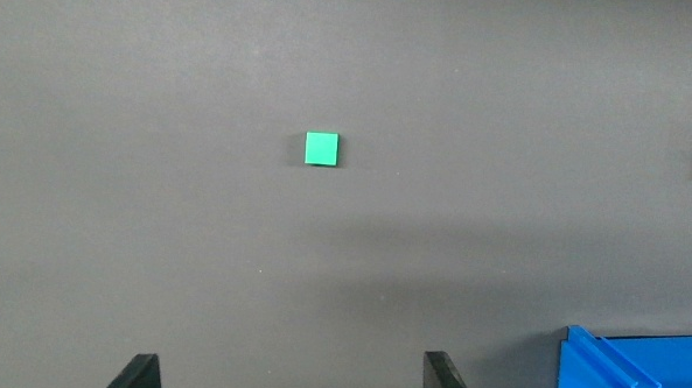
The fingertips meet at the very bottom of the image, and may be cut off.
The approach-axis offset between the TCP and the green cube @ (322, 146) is 0.36m.
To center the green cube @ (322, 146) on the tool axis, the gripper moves 0.01m to the right and 0.11m up.
